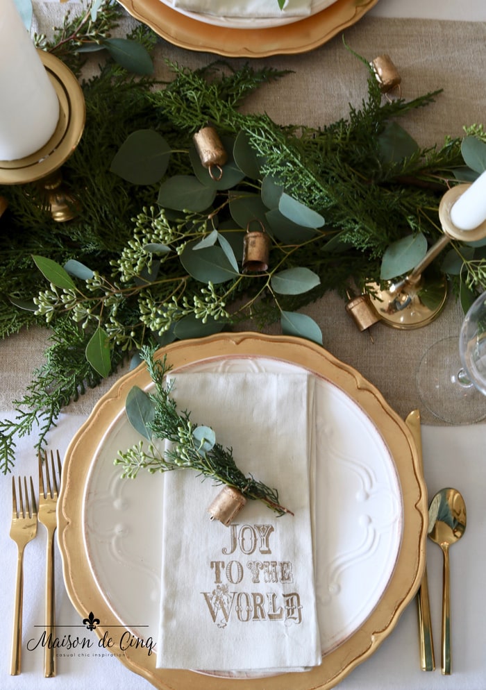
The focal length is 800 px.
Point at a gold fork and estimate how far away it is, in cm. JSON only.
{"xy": [49, 525], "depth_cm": 73.4}
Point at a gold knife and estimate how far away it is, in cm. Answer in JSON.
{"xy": [423, 584], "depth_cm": 72.7}
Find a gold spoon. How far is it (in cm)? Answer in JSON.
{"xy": [445, 537], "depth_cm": 73.9}
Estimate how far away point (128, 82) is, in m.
0.807
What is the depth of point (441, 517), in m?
0.740
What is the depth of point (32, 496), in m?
0.740
